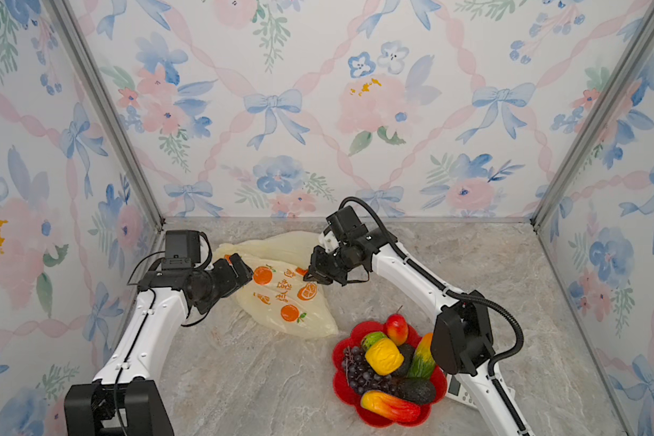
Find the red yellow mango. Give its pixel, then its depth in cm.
(384, 404), 81.0 cm
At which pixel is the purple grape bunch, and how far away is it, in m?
(359, 373), 0.883 m
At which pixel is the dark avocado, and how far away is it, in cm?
(419, 389), 82.9 cm
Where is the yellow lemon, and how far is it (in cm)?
(384, 357), 83.3 cm
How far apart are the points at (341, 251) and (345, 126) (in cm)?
37.5
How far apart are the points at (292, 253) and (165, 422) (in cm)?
63.9
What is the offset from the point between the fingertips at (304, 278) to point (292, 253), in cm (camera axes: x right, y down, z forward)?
-3.7, -6.4, 6.2
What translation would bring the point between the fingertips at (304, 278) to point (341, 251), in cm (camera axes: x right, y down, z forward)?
8.6, -6.4, -12.1
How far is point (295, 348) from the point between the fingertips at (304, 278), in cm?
17.4
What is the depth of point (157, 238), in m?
1.25
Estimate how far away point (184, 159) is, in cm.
111.8
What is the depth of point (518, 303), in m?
1.06
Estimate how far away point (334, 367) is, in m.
0.90
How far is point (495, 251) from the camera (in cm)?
117.8
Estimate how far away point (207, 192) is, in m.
1.21
